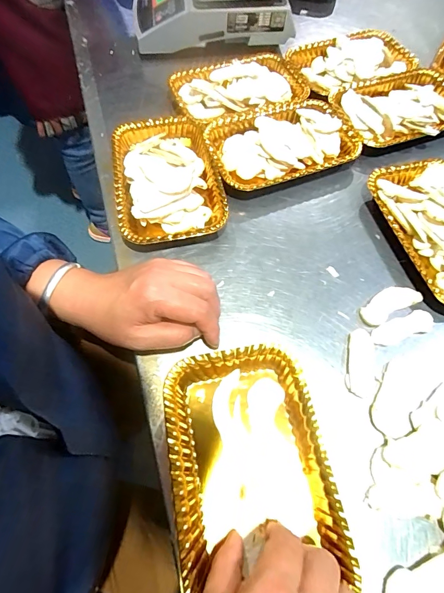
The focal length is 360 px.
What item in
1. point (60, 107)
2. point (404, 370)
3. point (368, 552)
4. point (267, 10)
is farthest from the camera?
point (60, 107)

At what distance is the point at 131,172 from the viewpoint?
1.333ft

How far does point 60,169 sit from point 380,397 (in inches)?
60.26

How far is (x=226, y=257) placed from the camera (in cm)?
39.2

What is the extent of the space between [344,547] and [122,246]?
0.329 metres

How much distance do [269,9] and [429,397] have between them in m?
0.542

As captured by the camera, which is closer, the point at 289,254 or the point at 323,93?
the point at 289,254

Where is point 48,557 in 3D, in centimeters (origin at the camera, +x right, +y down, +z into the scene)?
(-9.1, 13.4, 20.3)

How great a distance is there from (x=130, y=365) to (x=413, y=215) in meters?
0.368

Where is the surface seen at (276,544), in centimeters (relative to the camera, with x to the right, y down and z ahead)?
(3.4, 15.3, 24.5)

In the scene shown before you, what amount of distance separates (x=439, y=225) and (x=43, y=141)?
1.516m

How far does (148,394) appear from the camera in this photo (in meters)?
0.339

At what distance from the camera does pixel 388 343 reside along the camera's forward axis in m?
0.360

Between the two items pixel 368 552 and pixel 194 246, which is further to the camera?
pixel 194 246

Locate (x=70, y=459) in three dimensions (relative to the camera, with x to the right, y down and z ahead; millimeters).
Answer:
(-93, 98, 231)

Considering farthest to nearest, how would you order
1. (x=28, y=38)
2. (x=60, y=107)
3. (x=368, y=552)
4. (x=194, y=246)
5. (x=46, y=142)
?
(x=46, y=142) > (x=60, y=107) > (x=28, y=38) > (x=194, y=246) > (x=368, y=552)

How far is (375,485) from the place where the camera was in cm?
31.2

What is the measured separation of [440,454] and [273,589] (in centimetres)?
18.4

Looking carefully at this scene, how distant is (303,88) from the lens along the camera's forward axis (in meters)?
0.489

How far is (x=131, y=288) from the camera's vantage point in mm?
307

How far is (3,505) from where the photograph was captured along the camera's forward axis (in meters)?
0.171

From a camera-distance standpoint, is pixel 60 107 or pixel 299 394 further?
pixel 60 107

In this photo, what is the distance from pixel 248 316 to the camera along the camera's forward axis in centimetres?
36.7
